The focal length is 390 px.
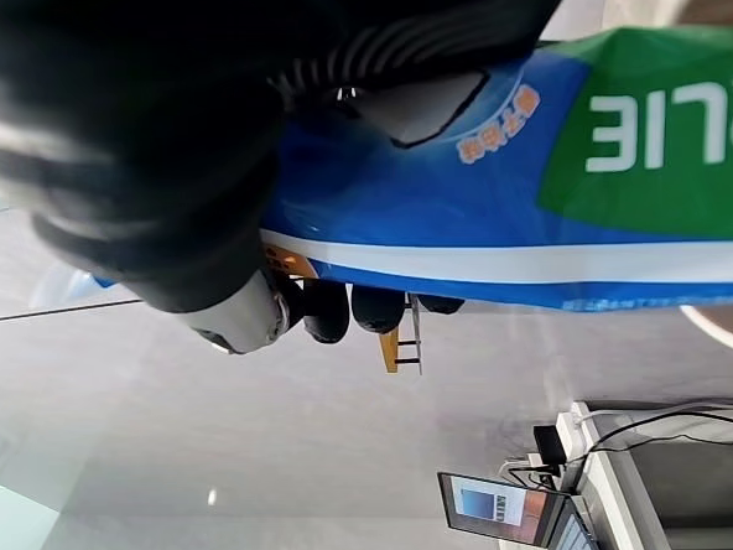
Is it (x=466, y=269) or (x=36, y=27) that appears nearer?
(x=36, y=27)

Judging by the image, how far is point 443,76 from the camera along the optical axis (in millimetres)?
84

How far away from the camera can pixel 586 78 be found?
0.269 ft

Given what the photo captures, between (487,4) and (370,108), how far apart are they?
32 mm

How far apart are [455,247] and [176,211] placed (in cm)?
6.4

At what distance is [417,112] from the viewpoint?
89mm

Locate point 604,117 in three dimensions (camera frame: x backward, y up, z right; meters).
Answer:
(-0.082, 0.031, 0.047)

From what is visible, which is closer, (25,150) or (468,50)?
(25,150)

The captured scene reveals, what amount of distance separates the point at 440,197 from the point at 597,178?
0.033 meters

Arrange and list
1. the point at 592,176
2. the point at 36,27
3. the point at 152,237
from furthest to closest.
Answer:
the point at 592,176 → the point at 152,237 → the point at 36,27

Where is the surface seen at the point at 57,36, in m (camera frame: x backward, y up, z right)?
(-0.045, 0.028, -0.036)

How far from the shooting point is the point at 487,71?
3.24 inches

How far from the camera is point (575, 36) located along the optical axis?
39.7cm

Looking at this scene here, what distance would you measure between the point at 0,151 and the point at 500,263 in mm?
101

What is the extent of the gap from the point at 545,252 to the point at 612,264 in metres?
0.015

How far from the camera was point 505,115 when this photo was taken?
0.278ft

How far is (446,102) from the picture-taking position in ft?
0.281

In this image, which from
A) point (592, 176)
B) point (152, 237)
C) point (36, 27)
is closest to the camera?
point (36, 27)

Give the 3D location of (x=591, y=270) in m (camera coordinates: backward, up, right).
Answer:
(-0.095, 0.001, 0.053)

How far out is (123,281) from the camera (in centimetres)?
7.3

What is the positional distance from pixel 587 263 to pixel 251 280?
0.081 m

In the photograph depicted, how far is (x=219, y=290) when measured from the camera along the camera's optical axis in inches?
3.43

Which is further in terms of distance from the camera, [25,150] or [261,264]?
[261,264]
